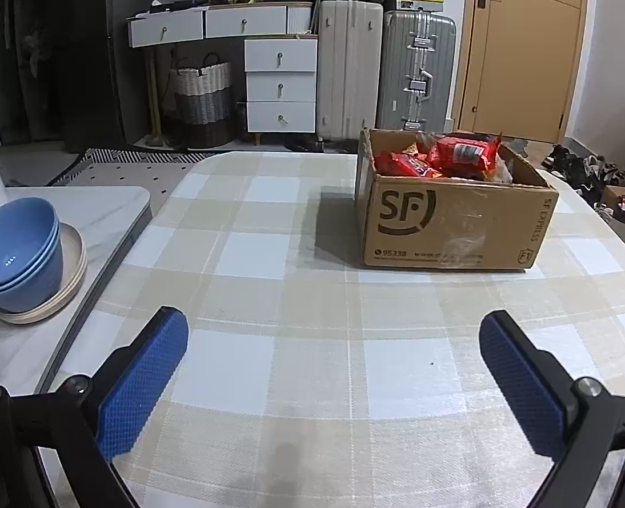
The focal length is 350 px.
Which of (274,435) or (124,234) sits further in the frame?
(124,234)

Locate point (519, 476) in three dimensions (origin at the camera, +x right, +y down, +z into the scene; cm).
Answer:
(14.4, 16.9, 18.6)

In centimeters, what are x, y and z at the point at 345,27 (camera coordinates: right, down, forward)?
(15.2, -114.1, 150.6)

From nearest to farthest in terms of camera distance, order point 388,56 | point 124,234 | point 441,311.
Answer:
point 441,311 < point 124,234 < point 388,56

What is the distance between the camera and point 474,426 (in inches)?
8.92

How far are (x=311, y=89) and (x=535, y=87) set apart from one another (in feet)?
5.839

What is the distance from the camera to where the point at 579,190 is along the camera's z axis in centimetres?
147.5

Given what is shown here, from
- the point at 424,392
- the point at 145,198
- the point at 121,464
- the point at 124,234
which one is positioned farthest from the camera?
the point at 145,198

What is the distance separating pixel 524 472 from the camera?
0.187 m

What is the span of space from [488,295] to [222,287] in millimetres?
277

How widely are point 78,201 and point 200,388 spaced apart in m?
0.676

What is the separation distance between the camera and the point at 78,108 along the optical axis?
74.67 inches

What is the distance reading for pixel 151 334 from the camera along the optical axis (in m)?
0.090

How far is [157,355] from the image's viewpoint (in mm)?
90

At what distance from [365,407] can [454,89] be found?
2508mm

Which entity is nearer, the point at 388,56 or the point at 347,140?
the point at 388,56

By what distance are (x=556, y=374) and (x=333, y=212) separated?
414mm

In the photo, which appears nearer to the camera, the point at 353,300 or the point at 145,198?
the point at 353,300

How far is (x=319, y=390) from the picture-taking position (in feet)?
0.863

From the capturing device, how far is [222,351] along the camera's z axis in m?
0.291

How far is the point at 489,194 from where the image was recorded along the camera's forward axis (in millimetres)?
325

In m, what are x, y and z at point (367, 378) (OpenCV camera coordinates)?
(0.042, 0.101, 0.271)

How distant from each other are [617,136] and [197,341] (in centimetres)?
273.4
